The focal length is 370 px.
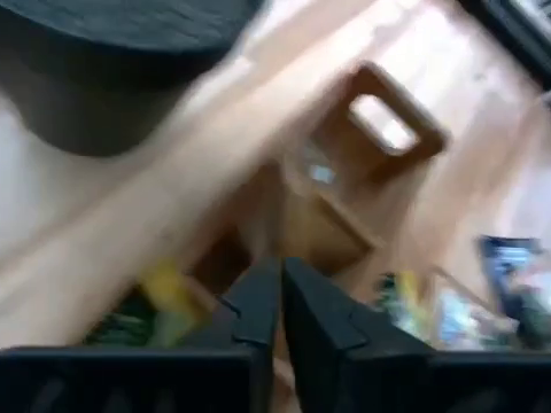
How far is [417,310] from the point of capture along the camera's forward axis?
0.778 ft

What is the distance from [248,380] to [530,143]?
0.46 m

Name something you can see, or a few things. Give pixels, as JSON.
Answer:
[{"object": "yellow-green sachet", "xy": [154, 297]}]

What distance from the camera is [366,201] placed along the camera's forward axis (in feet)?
0.81

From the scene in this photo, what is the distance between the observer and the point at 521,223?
339mm

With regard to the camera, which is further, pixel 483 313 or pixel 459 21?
pixel 459 21

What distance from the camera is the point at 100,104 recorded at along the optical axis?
0.13m

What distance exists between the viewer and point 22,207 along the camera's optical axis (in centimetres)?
15.9

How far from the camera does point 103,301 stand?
16.1 cm

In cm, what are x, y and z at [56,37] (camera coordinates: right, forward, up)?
(-5.8, 9.5, 4.5)

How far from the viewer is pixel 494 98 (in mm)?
405

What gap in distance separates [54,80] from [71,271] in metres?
0.09

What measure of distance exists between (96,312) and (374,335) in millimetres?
137

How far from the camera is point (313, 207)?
18.3cm

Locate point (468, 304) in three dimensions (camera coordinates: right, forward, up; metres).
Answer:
(0.132, 0.261, -0.067)

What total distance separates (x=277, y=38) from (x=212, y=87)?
0.265 ft

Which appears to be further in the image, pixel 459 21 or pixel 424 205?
pixel 459 21

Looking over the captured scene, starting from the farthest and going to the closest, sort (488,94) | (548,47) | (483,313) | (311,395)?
1. (548,47)
2. (488,94)
3. (483,313)
4. (311,395)
